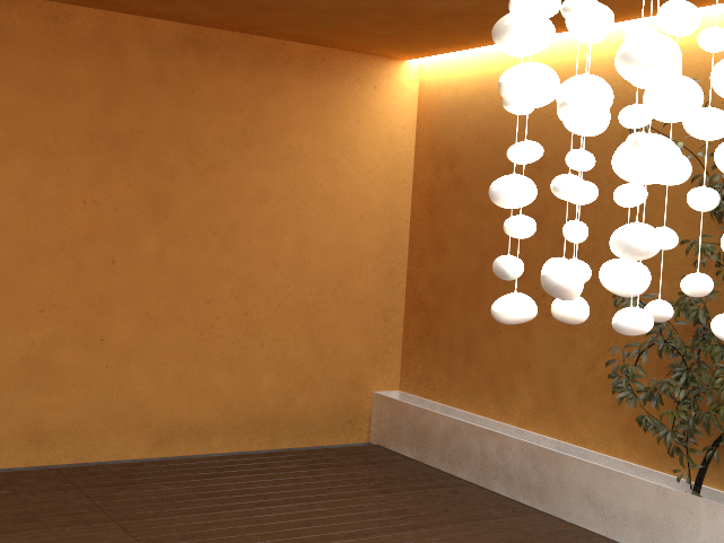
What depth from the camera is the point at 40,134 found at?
632 cm

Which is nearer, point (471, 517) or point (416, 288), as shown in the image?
point (471, 517)

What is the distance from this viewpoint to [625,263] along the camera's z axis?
2.52 meters

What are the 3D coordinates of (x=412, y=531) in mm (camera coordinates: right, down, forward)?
(281, 1447, 5651)

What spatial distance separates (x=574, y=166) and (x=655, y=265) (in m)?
3.36

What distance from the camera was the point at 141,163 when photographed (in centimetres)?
670

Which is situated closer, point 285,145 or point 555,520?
point 555,520

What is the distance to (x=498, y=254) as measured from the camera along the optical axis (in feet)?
23.1

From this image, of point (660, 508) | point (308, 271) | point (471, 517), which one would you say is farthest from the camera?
point (308, 271)

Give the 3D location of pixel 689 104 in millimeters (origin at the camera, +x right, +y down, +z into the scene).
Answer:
(843, -431, 2597)

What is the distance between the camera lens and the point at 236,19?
6553mm

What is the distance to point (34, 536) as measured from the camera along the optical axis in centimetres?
509

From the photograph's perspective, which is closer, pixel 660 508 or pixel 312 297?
pixel 660 508

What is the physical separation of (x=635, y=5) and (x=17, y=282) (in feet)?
13.4

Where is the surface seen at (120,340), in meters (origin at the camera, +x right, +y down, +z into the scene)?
(-1.63, 0.46, 6.72)

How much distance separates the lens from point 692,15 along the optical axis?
2591 millimetres

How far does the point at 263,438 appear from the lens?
7.37 metres

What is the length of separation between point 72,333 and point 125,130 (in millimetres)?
1393

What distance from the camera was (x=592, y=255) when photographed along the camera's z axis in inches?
248

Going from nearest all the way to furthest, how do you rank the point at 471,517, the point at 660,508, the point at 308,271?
the point at 660,508, the point at 471,517, the point at 308,271

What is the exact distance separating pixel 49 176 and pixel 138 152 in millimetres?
625

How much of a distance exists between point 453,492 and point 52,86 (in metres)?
3.67

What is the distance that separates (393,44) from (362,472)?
9.89 feet
